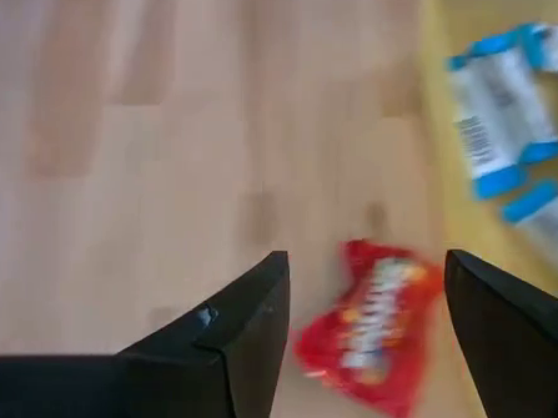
**Question:** Tap the red packet seen at <367, 327> on its right side, camera view. Does the red packet seen at <367, 327> end up closer or farther, relative to the blue-and-white bar?
[A] farther [B] closer
**Answer:** A

**Question:** Poking the red packet seen at <367, 327> so it drifts toward the blue-and-white bar: right or left side, as the camera sees it?
[A] right [B] left
**Answer:** B

